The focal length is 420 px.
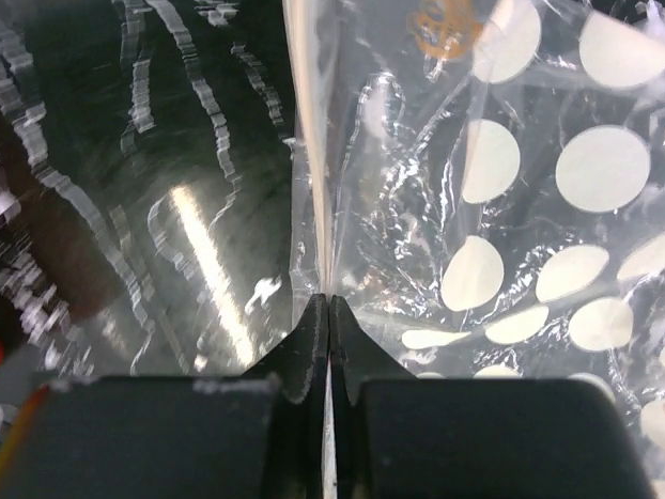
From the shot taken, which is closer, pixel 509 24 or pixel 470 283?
pixel 509 24

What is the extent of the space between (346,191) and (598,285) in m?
0.13

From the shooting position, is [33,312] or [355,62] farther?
[33,312]

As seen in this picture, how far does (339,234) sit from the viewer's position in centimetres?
19.8

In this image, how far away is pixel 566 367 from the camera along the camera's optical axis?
22.2 centimetres

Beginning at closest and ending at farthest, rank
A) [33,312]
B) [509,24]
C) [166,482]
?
[166,482]
[509,24]
[33,312]

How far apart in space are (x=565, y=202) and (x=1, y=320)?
0.28 m

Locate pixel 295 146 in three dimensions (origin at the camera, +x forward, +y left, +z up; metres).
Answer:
(0.183, 0.016, 0.045)

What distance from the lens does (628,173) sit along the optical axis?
18.8 centimetres

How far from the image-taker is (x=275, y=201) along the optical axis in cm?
19.1

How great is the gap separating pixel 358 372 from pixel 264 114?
0.428 ft

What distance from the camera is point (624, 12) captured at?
170mm

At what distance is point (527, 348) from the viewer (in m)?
0.22

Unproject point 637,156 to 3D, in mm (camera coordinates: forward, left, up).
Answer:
(185, -137, 42)

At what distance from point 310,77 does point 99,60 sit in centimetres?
8.5

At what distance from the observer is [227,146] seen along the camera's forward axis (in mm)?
182

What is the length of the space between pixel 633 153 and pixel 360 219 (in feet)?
0.41

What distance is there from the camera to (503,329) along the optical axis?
21.4 cm

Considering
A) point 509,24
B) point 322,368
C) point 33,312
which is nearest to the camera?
point 322,368

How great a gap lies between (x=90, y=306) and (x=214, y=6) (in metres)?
0.15

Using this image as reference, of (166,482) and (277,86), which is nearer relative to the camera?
(166,482)

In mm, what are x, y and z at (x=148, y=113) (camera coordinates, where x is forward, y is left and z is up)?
(176, 78, 57)

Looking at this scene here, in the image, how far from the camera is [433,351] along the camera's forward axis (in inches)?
8.53
